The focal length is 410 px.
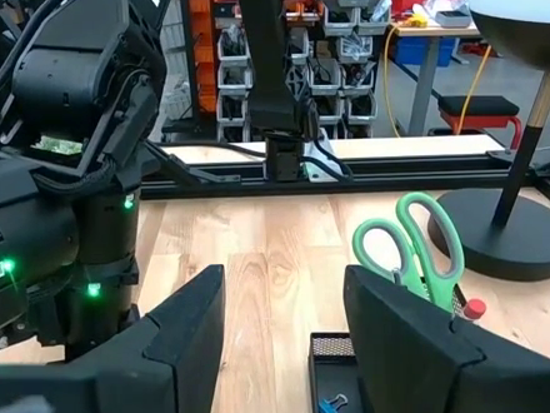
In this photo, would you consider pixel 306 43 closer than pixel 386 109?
Yes

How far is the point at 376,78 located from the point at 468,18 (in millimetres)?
482

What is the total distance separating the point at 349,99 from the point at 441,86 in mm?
1632

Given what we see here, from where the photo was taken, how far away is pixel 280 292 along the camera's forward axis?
43.5 cm

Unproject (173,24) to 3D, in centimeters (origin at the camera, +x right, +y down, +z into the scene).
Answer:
(-60.3, -107.0, 234.6)

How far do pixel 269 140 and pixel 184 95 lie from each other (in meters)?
2.244

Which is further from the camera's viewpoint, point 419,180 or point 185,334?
point 419,180

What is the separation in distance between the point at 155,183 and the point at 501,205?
450mm

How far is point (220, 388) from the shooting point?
1.114 feet

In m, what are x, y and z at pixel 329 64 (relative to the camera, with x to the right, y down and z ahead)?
(0.273, -0.728, 2.112)

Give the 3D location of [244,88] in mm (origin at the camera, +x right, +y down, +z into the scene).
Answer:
(-163, -609, 2091)

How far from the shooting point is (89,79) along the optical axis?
211 millimetres

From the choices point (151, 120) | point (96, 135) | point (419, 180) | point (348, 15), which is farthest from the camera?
point (348, 15)

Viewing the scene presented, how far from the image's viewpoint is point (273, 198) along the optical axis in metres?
0.591

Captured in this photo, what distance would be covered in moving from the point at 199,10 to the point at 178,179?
1.984 m

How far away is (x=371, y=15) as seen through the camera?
75.82 inches

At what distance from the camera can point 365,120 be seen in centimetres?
215.5

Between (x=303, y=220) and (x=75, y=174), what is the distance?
372 mm

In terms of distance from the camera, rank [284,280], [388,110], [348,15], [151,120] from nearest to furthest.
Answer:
[151,120] → [284,280] → [348,15] → [388,110]

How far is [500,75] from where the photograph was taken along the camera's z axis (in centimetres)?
360.5

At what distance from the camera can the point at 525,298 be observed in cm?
43.0

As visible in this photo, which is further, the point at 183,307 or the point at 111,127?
the point at 111,127

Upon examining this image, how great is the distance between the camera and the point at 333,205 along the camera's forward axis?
575 mm
